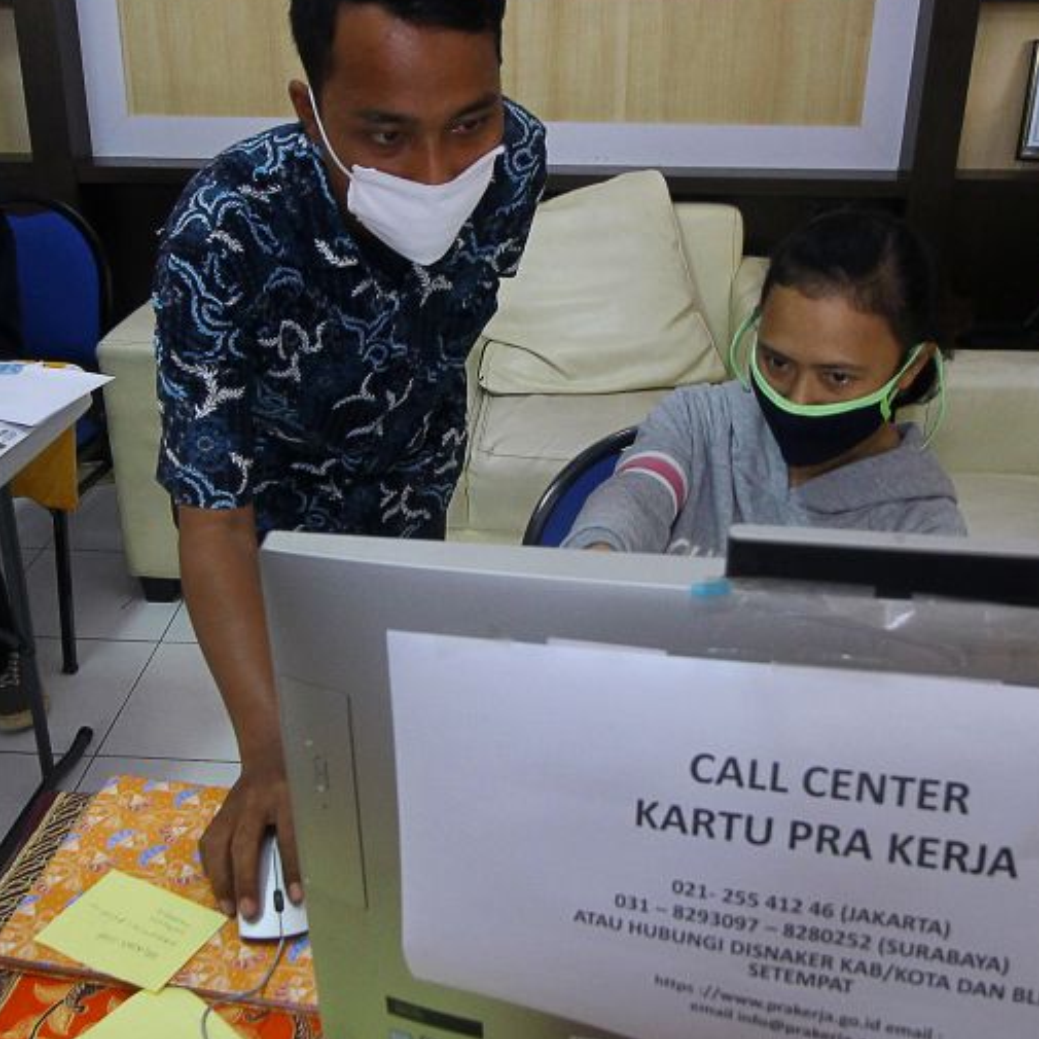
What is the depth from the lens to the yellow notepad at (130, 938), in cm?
93.7
